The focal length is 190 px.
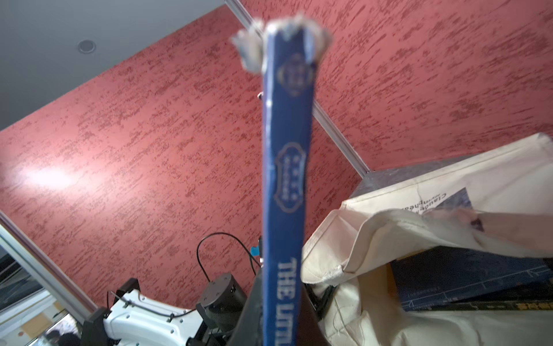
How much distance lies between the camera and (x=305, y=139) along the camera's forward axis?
0.146ft

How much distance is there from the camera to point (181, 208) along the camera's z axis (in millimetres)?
680

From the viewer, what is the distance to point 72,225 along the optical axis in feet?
1.925

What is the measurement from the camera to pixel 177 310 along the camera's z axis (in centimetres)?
36.4

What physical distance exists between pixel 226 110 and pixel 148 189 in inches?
15.12

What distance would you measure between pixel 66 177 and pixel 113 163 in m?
0.126

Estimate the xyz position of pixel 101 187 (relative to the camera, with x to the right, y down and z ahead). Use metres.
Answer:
(-0.551, 0.053, 0.619)

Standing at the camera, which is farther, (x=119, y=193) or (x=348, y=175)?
(x=348, y=175)

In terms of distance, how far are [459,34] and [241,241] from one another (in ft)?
2.615

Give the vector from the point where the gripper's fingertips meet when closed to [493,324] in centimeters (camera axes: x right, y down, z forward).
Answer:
(29.7, 14.4, 16.6)

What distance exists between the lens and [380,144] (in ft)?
2.500

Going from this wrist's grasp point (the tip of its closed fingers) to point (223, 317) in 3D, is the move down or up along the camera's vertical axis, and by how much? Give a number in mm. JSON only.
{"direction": "down", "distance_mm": 155}

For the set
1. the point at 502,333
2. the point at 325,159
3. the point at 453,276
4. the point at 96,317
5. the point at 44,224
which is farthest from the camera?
the point at 325,159

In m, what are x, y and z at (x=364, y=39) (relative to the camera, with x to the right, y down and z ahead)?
(0.261, -0.347, 0.555)

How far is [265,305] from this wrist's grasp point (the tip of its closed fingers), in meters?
0.041

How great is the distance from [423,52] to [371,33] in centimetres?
14.0

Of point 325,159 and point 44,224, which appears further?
point 325,159

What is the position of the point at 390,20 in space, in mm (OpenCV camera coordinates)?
(292, -345, 482)

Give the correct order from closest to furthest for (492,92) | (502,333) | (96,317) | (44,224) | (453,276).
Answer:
(502,333) < (453,276) < (96,317) < (492,92) < (44,224)

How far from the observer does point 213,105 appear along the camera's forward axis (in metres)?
0.758

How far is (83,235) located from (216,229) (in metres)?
0.391

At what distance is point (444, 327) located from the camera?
291mm

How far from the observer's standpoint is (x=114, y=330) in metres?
0.362

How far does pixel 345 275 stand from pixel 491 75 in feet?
1.692

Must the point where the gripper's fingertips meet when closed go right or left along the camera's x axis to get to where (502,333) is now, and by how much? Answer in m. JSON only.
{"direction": "right", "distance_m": 0.296}

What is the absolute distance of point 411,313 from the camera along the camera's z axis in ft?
1.064

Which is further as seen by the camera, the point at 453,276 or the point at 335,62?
the point at 335,62
